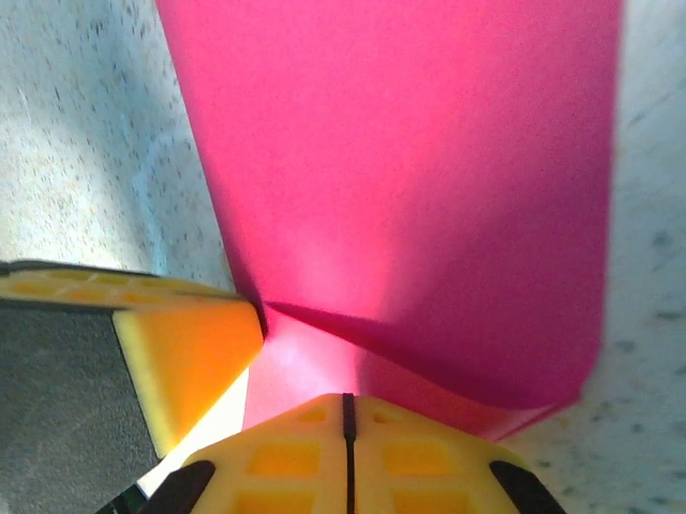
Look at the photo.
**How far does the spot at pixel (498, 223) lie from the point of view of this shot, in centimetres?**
6.4 centimetres

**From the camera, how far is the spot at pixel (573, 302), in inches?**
2.4 inches

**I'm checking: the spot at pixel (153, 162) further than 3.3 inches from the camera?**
yes

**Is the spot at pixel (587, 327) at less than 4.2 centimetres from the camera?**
no

